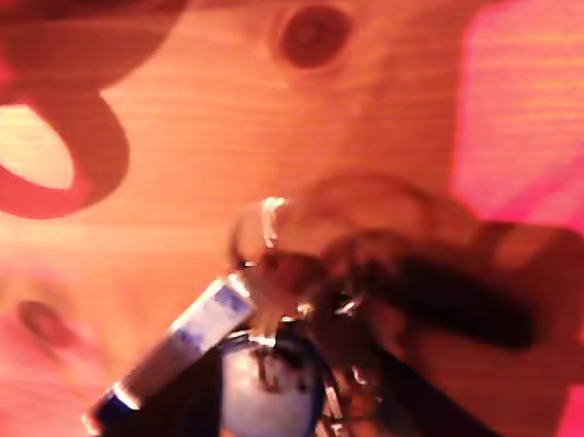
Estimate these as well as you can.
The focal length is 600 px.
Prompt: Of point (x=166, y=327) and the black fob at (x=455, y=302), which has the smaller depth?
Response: black fob at (x=455, y=302)

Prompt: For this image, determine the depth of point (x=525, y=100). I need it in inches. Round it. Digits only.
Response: 5

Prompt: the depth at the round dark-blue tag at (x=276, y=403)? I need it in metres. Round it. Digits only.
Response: 0.13

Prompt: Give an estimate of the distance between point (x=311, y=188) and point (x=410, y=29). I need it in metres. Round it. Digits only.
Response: 0.04

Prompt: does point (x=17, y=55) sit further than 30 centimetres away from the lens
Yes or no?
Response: No.

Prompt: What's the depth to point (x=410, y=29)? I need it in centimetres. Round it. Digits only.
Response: 12

